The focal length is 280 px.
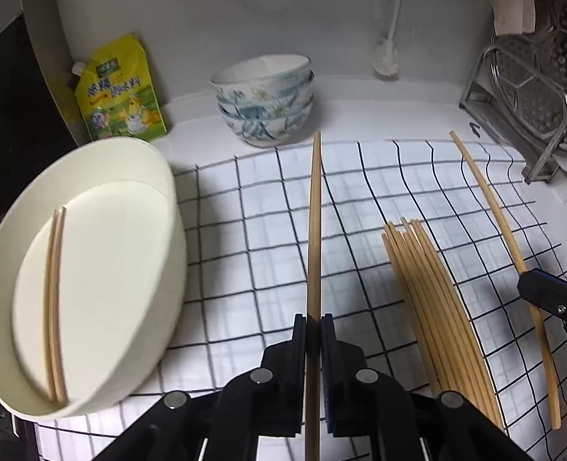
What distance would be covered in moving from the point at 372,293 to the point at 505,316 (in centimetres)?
14.9

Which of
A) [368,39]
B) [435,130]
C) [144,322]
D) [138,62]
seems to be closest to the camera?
[144,322]

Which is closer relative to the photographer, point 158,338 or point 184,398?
point 184,398

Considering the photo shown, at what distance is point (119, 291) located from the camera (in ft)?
0.70

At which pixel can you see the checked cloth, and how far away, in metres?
(241,239), 0.265 metres

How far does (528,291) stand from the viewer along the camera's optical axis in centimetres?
11.9

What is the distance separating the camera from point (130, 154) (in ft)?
0.85

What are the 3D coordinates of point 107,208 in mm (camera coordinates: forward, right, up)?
(271, -204, 29)

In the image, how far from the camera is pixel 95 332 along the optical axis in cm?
19.2

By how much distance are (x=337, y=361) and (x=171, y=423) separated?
54mm

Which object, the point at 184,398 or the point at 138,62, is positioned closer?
the point at 184,398

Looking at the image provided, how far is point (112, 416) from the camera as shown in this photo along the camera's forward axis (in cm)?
16.7

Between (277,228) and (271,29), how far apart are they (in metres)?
0.29

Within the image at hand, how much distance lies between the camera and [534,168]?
11.33 inches

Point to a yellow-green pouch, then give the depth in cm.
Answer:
(121, 89), 31.5 cm

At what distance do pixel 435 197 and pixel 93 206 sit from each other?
407 mm

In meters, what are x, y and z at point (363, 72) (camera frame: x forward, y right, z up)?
(0.384, 0.121, 0.261)

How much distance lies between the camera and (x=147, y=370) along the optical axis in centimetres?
17.2

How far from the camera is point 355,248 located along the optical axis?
0.25 m

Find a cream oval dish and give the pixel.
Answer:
(165, 203)

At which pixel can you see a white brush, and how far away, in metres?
(386, 58), 0.350 metres
